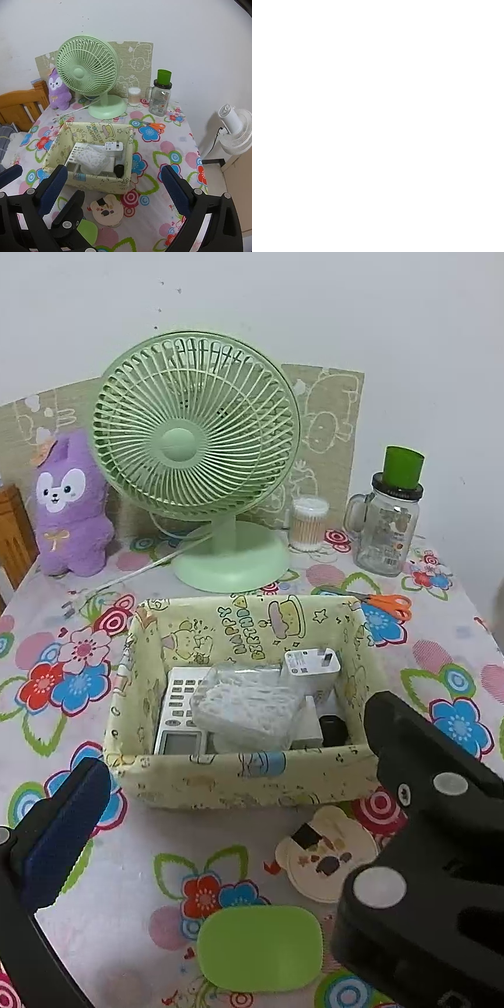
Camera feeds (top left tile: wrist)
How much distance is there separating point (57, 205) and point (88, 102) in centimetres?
49.5

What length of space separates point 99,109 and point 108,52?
26.9 centimetres

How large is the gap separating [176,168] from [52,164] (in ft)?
1.144

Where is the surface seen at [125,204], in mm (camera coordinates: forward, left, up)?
(251, -3, -196)

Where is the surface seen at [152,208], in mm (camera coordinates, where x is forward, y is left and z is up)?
(242, -74, -205)

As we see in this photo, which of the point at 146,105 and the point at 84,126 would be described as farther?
the point at 146,105

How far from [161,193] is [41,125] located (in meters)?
0.558

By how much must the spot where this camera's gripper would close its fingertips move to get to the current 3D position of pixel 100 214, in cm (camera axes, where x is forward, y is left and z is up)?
(9.7, 4.4, -16.6)

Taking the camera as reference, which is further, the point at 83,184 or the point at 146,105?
the point at 146,105

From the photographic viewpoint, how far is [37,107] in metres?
0.647

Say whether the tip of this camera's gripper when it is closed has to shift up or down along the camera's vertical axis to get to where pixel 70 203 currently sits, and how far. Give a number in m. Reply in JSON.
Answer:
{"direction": "down", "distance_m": 0.023}

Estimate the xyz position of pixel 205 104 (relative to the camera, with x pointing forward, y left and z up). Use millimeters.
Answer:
(604, -493, 138)

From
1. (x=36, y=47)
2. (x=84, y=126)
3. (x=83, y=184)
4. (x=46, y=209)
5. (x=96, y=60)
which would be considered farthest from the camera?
(x=36, y=47)

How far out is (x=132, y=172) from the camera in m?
0.321

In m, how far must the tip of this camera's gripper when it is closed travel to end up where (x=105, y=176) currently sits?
0.192

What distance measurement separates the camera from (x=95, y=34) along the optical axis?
395mm

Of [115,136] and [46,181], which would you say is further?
[115,136]

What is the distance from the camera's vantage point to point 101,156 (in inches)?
11.67

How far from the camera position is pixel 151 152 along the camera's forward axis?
37.0cm

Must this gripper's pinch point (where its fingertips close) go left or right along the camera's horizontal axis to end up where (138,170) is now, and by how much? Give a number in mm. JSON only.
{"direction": "right", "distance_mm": 50}

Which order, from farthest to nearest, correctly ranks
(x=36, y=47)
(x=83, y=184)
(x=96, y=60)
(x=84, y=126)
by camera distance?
(x=36, y=47) → (x=84, y=126) → (x=96, y=60) → (x=83, y=184)

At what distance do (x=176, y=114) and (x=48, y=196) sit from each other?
1.803 ft

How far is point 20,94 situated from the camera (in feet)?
1.781

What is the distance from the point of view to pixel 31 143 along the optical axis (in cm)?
37.9

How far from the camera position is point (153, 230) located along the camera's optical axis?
0.654 feet

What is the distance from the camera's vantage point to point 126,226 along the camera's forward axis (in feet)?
0.682

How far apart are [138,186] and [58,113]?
1.604ft
